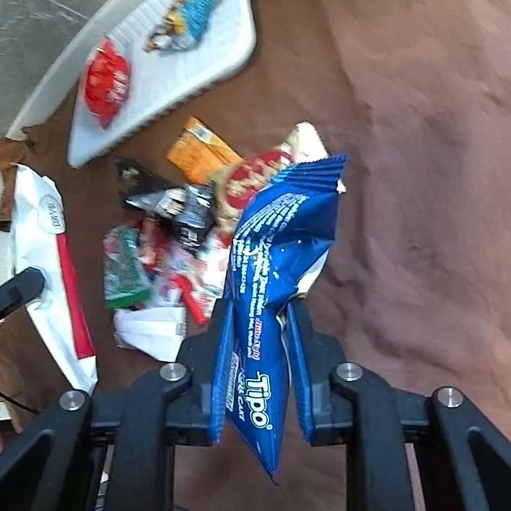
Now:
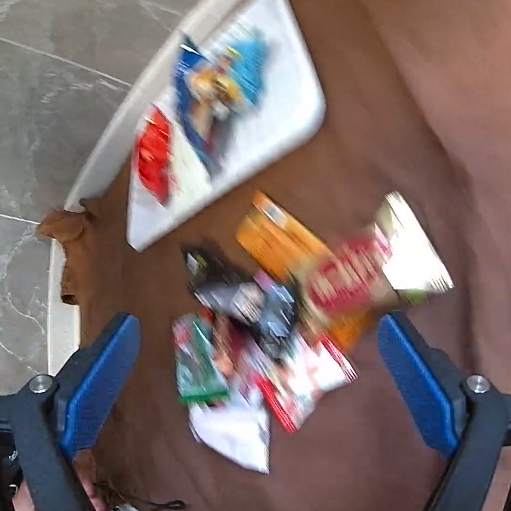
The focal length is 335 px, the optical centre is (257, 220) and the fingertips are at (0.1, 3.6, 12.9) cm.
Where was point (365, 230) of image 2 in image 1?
[276, 149]
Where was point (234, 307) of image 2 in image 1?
[160, 208]
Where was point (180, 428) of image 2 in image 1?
[105, 334]
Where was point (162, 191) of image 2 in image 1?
[103, 114]
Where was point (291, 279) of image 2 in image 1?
[210, 185]
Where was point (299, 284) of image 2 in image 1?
[216, 187]
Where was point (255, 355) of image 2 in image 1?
[175, 255]
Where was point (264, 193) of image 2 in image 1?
[196, 118]
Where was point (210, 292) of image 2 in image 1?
[140, 198]
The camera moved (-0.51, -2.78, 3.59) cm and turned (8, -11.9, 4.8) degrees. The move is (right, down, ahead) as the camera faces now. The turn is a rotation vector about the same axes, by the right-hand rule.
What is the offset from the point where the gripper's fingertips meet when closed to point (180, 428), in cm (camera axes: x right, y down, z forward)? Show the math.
Match in image 1: (105, 334)
Lens distortion: too large to triangulate
Depth ≈ 28.3 cm
Right of the camera ≈ -7.7 cm
Down from the camera ≈ 20.9 cm
Offset = (right, down, depth) − fingertips = (-7.7, 20.9, 28.3) − (0.1, 3.6, 12.9) = (-7.8, 17.3, 15.4) cm
Between the fingers? no
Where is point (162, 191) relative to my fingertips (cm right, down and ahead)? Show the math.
Match in image 1: (103, 114)
Lens distortion: too large to triangulate
Depth ≈ 36.1 cm
Right of the camera ≈ -10.6 cm
Down from the camera ≈ -3.2 cm
Offset = (right, down, depth) − fingertips = (-10.6, -3.2, 36.1) − (0.1, 3.6, 12.9) = (-10.7, -6.8, 23.2) cm
Between the fingers? no
